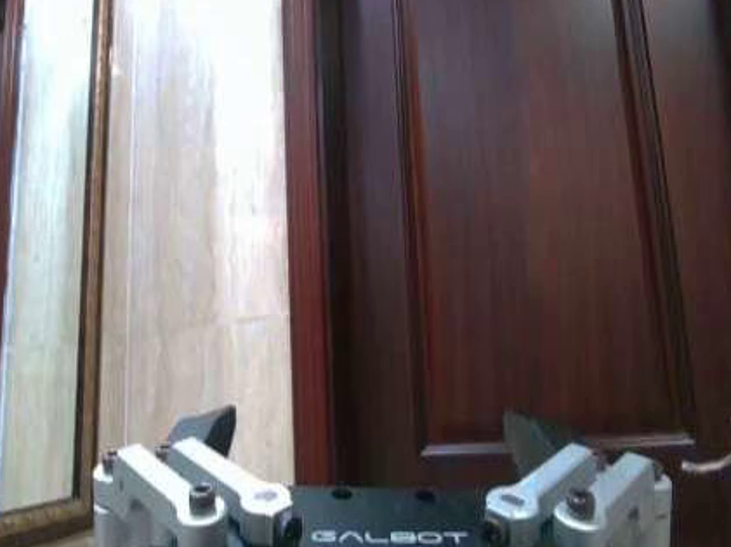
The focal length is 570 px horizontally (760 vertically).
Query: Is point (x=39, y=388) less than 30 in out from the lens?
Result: no
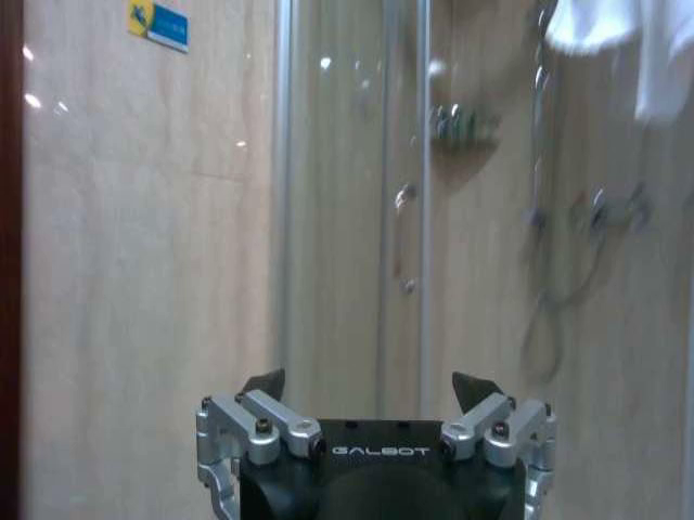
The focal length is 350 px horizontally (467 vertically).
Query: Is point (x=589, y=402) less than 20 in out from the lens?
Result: no
